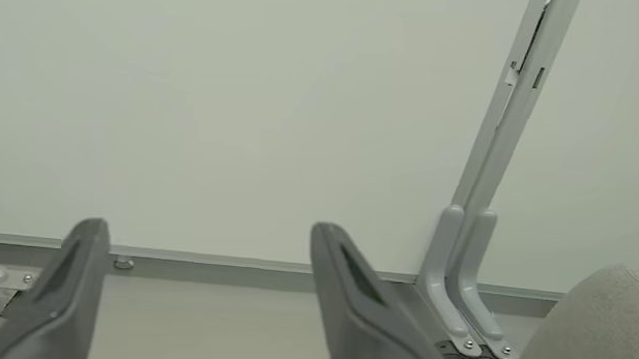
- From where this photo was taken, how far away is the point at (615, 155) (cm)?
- ~103.2 centimetres
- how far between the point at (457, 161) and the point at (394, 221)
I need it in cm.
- ~14.8 centimetres
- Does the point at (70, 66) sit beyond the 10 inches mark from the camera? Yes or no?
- yes
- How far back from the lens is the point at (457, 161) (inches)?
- ~37.8 inches
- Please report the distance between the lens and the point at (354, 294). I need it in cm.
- ~8.9 centimetres
